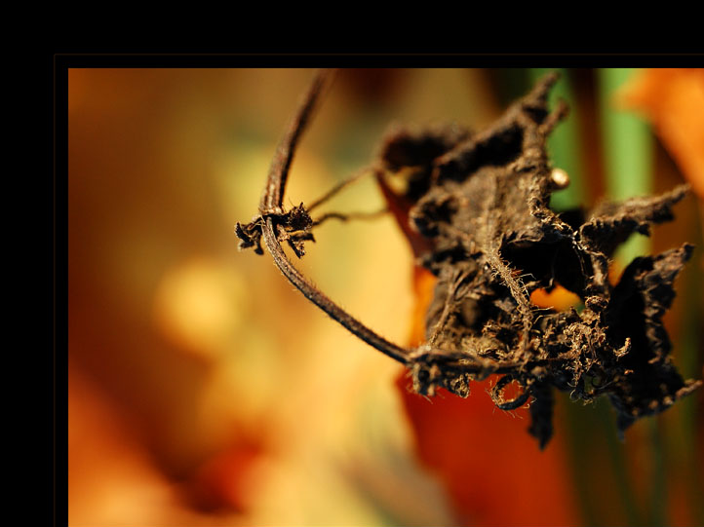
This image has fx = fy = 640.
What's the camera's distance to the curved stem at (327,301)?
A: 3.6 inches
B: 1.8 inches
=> A
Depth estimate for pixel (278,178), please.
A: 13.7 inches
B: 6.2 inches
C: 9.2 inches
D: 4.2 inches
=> D
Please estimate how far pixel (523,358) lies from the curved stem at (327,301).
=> 1.2 inches
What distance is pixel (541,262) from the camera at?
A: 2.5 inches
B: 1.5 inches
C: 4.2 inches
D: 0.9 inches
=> C
